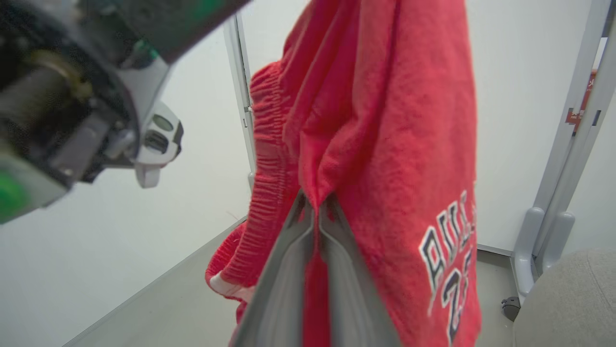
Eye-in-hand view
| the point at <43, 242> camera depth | 0.476m |
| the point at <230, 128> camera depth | 0.848m |
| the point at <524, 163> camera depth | 0.591m |
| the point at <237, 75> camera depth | 0.880m |
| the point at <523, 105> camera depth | 0.552m |
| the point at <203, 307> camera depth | 0.692m |
